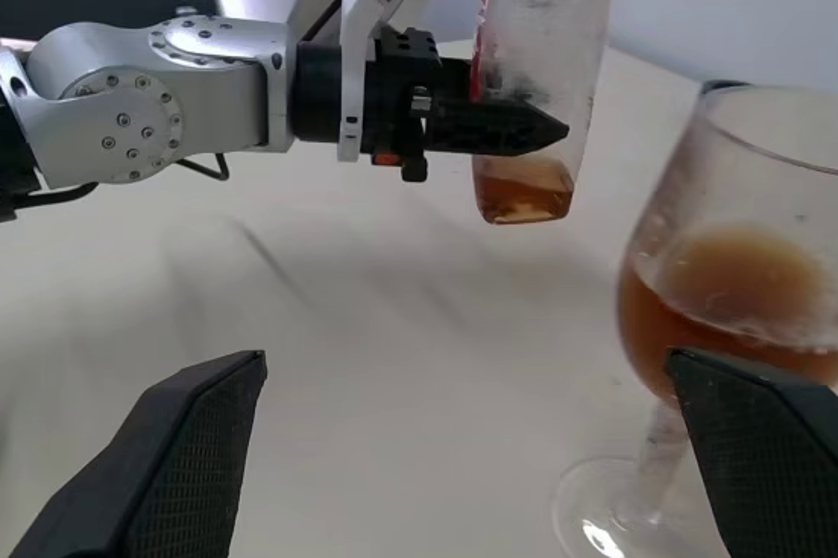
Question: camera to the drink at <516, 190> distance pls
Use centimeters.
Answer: 33.8 centimeters

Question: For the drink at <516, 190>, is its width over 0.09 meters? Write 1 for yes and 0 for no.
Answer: 0

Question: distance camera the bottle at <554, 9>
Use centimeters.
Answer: 27.3 centimeters

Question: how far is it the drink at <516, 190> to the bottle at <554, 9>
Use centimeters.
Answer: 9.6 centimeters

